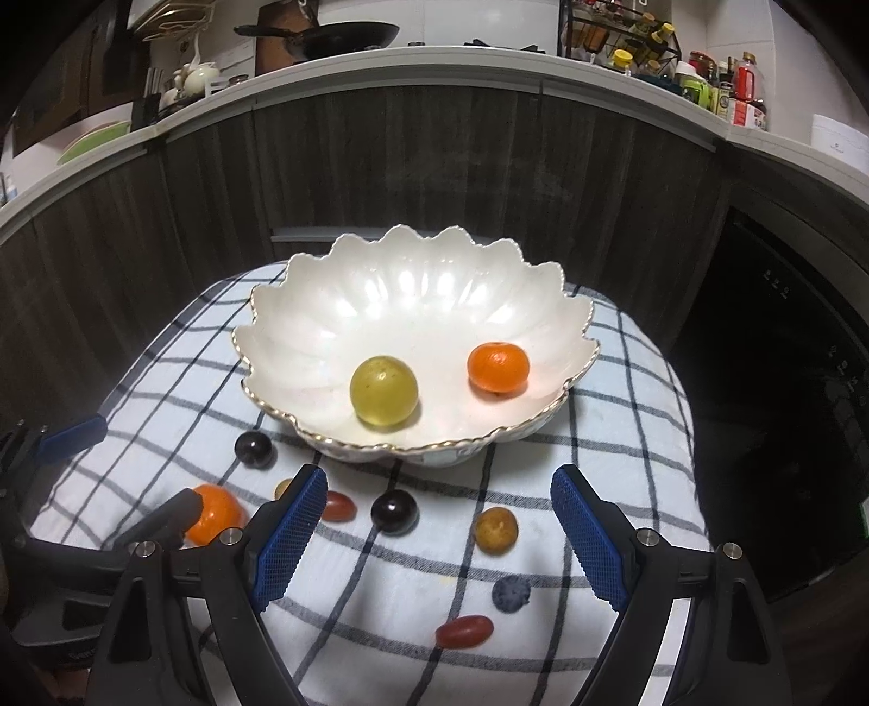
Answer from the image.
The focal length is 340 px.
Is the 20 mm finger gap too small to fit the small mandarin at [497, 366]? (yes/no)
Yes.
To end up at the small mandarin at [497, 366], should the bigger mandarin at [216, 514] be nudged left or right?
Right.
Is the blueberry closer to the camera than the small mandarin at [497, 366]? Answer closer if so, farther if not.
Closer.
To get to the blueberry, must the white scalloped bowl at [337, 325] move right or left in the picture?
Right.
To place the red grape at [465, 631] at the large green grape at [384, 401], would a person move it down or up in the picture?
Up.
